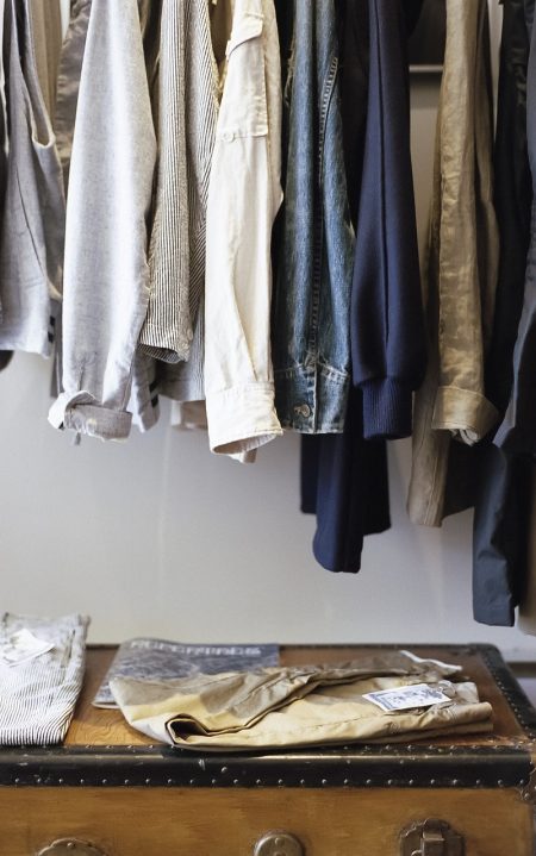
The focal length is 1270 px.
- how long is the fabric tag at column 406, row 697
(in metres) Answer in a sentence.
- A ruler laid along the fabric tag at column 406, row 697 would read about 0.10 metres.
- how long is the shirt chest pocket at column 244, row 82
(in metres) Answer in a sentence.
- A ruler laid along the shirt chest pocket at column 244, row 82 would read about 0.14 metres.
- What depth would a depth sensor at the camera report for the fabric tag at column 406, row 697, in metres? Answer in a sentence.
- The fabric tag at column 406, row 697 has a depth from the camera of 1.58 metres.
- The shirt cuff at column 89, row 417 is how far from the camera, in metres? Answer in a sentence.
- In camera coordinates, the shirt cuff at column 89, row 417 has a depth of 1.47 metres.
